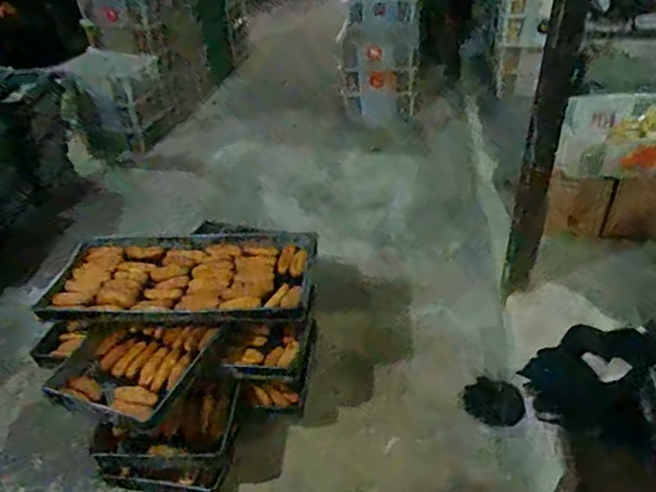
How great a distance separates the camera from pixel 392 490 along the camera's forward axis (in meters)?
1.495

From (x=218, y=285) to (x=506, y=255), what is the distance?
1.079 metres

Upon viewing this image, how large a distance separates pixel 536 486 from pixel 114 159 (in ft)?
7.226

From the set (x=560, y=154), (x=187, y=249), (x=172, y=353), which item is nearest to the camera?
(x=172, y=353)

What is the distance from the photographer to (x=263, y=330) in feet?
5.037

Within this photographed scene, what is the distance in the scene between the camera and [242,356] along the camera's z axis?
1.506 meters

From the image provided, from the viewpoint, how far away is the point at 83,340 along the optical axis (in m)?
1.583

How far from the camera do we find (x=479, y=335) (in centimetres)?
200.3

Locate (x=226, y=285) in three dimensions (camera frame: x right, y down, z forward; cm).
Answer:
(-30.6, 11.9, 163.0)

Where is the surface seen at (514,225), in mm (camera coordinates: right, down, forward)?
(647, -72, 1872)

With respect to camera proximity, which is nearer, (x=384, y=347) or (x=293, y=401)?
(x=293, y=401)

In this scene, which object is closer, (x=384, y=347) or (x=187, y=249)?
(x=187, y=249)

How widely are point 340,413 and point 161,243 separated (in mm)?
803

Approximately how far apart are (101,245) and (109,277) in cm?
24.3

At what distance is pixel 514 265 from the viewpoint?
6.599ft

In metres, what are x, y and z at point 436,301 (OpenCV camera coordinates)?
(0.420, 0.214, 2.089)

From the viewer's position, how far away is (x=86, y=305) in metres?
1.604

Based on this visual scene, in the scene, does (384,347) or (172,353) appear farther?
(384,347)

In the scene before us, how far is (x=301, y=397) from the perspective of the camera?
1.566 m

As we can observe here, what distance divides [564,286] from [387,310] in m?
0.645

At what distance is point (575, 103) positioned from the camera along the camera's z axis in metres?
2.078

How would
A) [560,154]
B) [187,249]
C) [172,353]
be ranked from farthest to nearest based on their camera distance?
[560,154]
[187,249]
[172,353]

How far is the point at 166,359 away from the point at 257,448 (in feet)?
1.187
